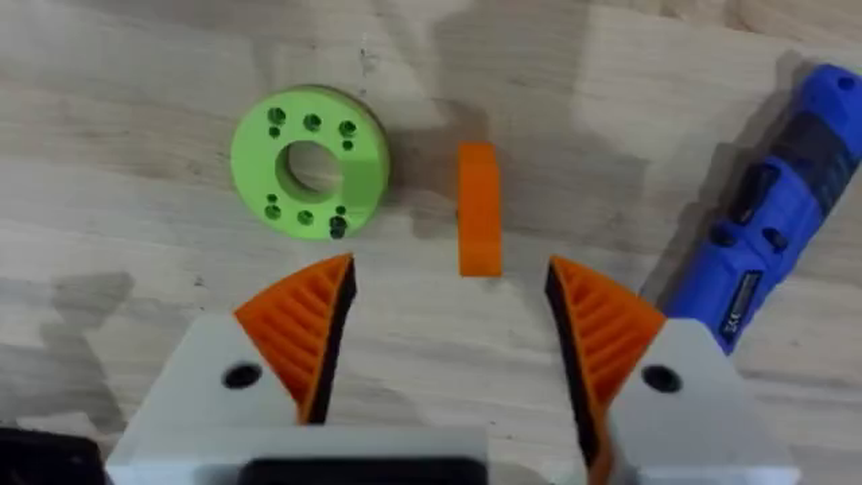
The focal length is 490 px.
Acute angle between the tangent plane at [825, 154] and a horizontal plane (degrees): 25°
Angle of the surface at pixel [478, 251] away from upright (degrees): 58°
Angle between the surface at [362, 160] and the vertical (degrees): 88°
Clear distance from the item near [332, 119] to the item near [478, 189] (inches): 1.5 inches
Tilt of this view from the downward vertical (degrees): 27°
